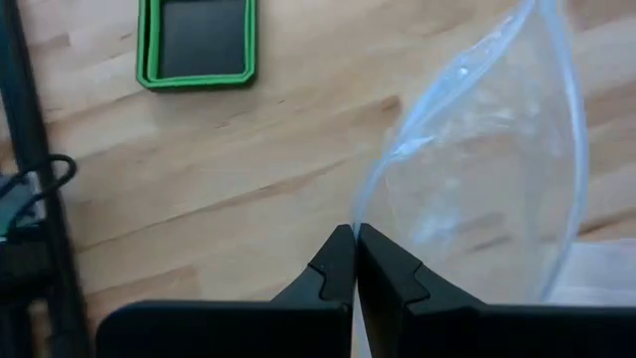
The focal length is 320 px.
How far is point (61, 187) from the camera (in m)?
0.310
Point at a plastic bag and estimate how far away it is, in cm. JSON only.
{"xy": [473, 194], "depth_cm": 28.8}
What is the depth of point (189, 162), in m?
0.307
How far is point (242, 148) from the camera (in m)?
0.306
